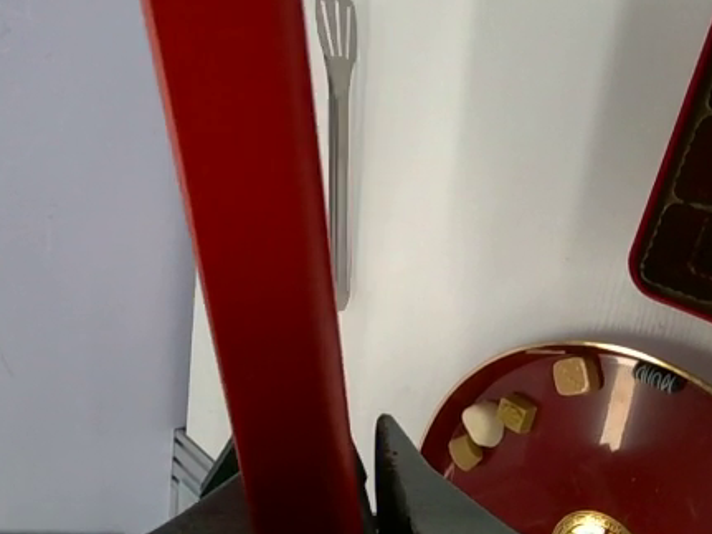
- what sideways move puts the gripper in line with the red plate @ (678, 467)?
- 19.6cm right
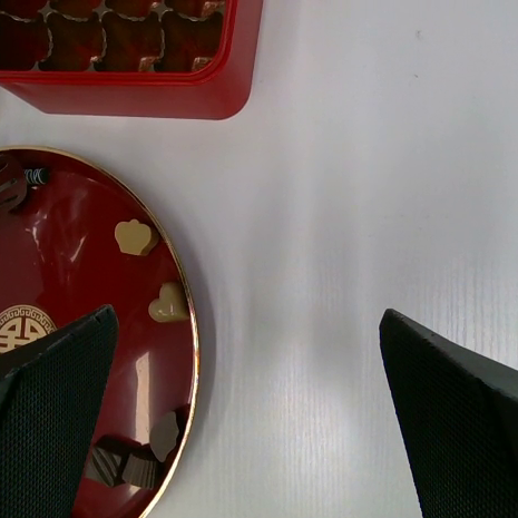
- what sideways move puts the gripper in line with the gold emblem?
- 17.5cm left
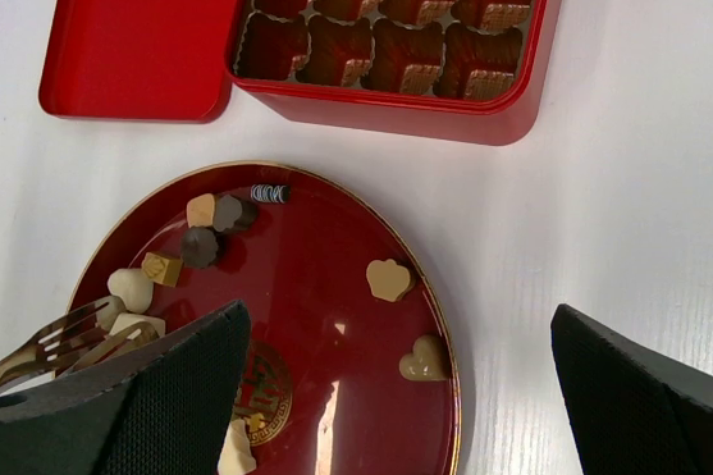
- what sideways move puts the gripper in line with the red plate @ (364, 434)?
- 2.4cm left
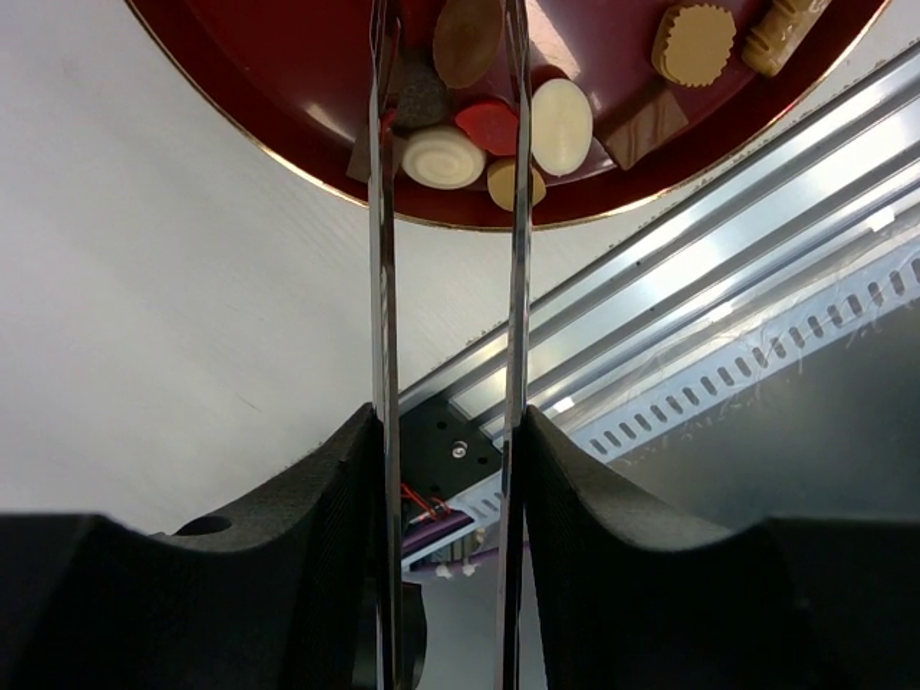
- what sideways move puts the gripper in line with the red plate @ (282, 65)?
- 6.9cm left
